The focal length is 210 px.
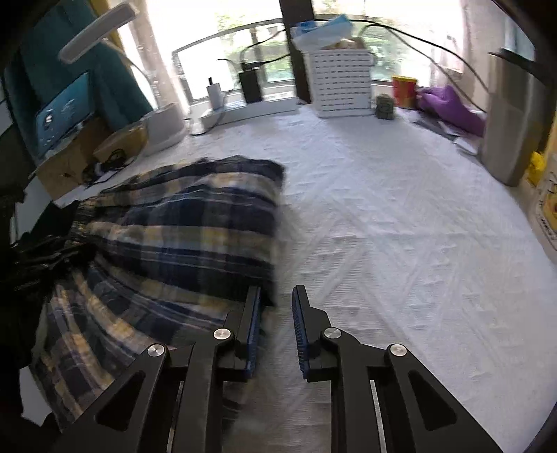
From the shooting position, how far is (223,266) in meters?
0.12

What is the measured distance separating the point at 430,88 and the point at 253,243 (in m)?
0.40

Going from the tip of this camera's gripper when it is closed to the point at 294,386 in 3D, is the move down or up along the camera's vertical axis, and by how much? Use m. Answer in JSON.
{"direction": "down", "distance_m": 0.042}

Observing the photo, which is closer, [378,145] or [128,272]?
[128,272]

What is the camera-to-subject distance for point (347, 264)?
0.438 feet

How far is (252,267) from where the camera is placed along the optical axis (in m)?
0.12

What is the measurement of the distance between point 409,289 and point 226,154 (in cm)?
26.0

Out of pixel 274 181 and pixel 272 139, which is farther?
pixel 272 139

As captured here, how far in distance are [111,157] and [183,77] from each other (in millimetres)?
1806

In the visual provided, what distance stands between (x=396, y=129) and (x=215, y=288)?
0.978 feet

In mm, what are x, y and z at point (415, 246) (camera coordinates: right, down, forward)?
(98, 5, 128)

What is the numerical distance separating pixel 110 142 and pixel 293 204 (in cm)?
48.2

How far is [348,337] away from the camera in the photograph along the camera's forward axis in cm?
7.2

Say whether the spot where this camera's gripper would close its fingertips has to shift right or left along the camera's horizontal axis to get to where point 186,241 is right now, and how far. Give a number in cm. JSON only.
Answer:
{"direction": "left", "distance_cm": 5.5}

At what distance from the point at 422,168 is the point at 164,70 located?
2.10 meters

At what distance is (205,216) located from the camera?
0.12 m

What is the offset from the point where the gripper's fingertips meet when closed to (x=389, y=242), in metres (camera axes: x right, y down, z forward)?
(0.078, -0.034, 0.007)

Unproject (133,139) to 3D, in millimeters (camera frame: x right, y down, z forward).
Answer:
(-314, -218, 355)

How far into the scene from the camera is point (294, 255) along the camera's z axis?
0.15 metres

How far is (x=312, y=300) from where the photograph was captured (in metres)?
0.12

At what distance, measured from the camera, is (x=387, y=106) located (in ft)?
0.81

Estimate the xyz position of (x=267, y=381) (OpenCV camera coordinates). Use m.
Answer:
(-0.005, 0.077, 0.098)

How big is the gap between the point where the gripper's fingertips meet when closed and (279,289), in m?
0.006

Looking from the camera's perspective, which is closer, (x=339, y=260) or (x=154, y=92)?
(x=339, y=260)

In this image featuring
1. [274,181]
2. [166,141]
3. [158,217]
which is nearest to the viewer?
[158,217]

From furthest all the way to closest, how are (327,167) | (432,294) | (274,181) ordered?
(327,167) > (274,181) > (432,294)

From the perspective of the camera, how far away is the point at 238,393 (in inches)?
3.74
